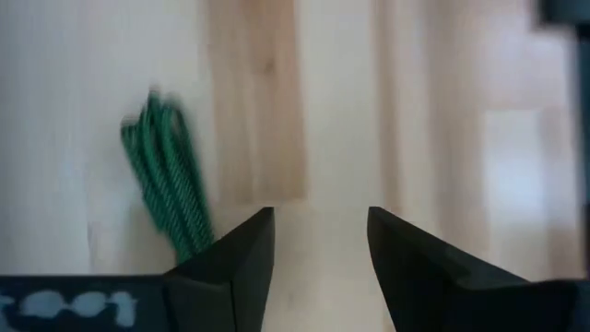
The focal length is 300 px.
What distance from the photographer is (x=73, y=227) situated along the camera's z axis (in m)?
0.116

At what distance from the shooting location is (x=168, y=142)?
0.117m

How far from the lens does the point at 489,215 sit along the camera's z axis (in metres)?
0.141

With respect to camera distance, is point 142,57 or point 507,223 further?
point 507,223

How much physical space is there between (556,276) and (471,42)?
4.79 inches

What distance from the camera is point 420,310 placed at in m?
0.071

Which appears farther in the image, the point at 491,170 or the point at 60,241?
the point at 491,170

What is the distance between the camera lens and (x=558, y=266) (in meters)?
0.146

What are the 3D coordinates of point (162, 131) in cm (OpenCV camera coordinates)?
(-5.3, -1.5, 11.7)

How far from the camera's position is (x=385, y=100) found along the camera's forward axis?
136 millimetres

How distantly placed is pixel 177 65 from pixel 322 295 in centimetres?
11.6

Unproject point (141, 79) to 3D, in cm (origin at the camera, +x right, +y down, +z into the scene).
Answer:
(-6.4, -3.6, 12.1)

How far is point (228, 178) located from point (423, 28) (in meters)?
0.114

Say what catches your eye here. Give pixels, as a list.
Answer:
- cable (166, 180)

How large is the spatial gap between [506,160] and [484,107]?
0.028m

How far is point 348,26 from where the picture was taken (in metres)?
0.134

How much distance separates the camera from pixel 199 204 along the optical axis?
0.121 meters

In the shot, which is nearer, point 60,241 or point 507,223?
point 60,241
